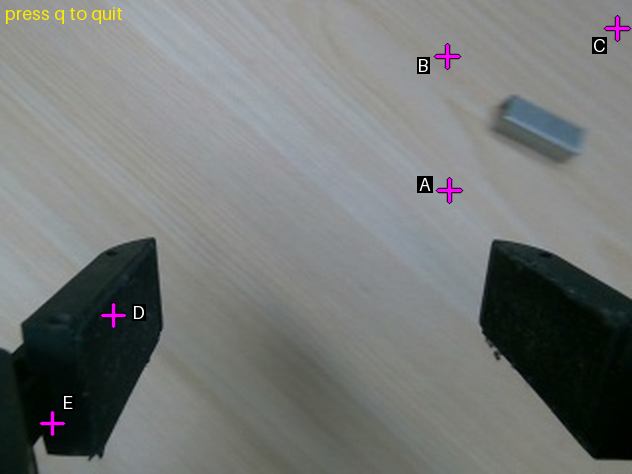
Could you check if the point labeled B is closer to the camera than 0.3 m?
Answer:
Yes
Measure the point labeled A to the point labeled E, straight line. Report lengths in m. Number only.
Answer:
0.155
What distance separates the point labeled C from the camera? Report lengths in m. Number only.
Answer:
0.215
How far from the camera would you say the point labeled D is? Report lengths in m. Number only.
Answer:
0.070
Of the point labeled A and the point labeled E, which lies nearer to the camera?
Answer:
point labeled E
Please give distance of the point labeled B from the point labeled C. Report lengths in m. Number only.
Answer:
0.092
